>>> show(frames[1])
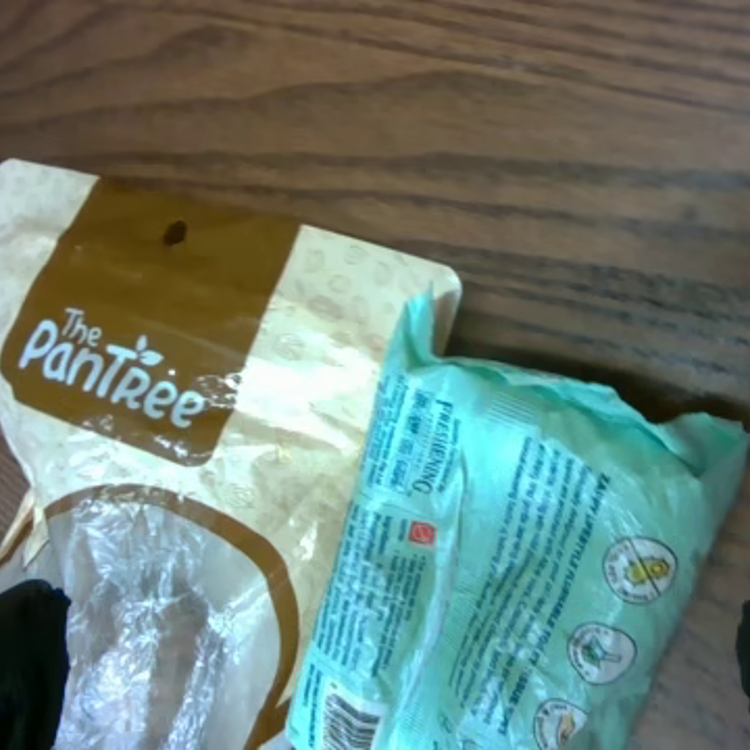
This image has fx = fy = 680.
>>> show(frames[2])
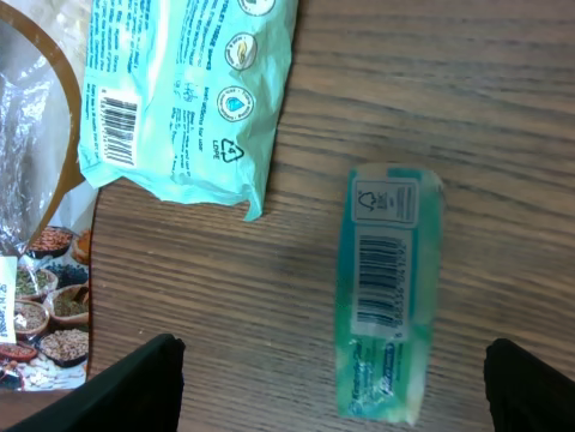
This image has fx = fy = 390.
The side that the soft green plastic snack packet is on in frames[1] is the right.
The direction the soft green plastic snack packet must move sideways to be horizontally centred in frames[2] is right.
